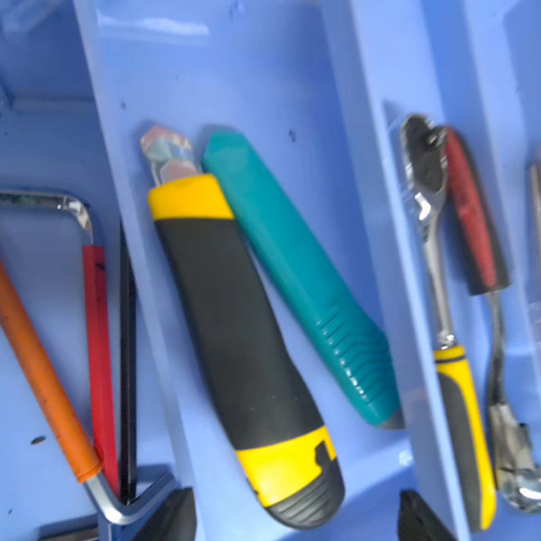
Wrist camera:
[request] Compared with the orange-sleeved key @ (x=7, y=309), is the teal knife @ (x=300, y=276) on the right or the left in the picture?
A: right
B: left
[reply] A
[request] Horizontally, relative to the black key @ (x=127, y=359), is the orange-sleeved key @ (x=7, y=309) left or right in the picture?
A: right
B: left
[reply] B
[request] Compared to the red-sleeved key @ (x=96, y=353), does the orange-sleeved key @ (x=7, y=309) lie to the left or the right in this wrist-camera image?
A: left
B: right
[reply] A
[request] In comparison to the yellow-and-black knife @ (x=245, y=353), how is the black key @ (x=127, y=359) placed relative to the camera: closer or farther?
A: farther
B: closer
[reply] A
